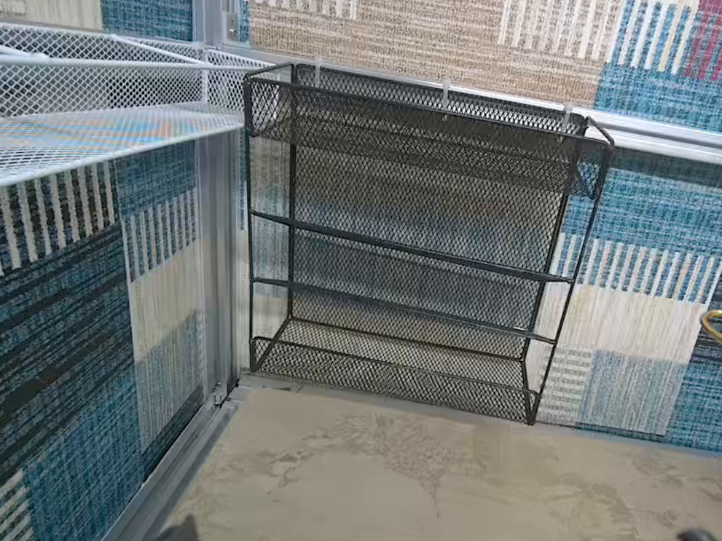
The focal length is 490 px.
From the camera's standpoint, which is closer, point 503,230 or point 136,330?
point 136,330

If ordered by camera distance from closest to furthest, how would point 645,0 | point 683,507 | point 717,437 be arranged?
point 645,0
point 683,507
point 717,437

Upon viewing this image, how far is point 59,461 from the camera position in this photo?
461 mm

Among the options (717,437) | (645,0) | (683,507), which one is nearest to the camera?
(645,0)

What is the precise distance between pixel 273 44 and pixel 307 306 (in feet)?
0.982

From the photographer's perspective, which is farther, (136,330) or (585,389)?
(585,389)

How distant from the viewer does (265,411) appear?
0.643 metres

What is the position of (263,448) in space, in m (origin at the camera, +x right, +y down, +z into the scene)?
(-0.107, 0.192, 0.587)

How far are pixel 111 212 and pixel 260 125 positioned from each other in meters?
0.151

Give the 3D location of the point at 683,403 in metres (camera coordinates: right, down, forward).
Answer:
(0.459, 0.178, 0.630)

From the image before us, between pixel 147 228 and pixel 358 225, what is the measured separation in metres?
0.233

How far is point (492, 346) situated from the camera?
0.628m

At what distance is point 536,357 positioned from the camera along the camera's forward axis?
0.652m

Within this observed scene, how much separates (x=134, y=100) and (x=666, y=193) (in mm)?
562

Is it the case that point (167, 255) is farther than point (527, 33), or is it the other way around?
point (167, 255)

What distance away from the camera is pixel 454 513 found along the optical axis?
508 mm

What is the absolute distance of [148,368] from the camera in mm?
577

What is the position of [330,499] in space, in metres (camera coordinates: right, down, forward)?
(-0.028, 0.224, 0.520)

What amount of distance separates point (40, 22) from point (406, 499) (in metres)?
0.494

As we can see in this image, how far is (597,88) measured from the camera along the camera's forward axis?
20.45 inches

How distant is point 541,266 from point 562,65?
22.5 cm

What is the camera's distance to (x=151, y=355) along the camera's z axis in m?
0.577

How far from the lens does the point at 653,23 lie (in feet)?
1.584
